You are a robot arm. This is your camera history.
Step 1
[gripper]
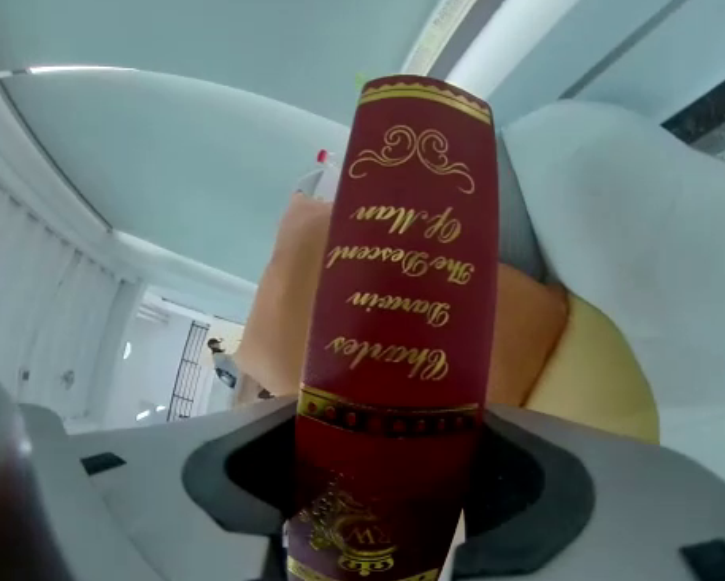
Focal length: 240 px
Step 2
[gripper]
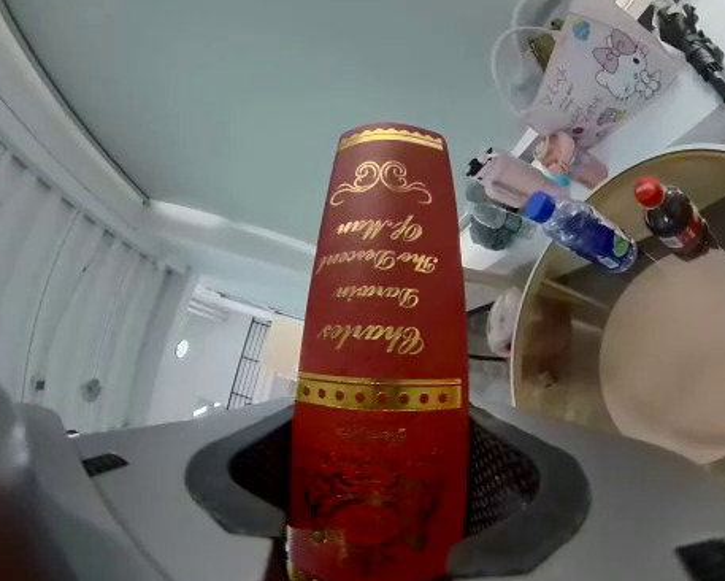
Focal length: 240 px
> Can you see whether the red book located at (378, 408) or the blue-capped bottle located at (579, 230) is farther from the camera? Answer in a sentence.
The blue-capped bottle is farther.
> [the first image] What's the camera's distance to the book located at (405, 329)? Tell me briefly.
70 millimeters or so.
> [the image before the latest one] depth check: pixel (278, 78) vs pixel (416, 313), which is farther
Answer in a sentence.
Pixel (278, 78) is further.
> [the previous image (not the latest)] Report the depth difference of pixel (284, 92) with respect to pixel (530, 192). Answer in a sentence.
It's 262 millimeters farther away.
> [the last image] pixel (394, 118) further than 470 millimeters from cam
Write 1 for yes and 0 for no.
1
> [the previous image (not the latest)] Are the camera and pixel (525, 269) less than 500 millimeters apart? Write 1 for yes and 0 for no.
1
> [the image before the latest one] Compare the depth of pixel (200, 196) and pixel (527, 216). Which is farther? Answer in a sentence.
Pixel (200, 196) is further away.
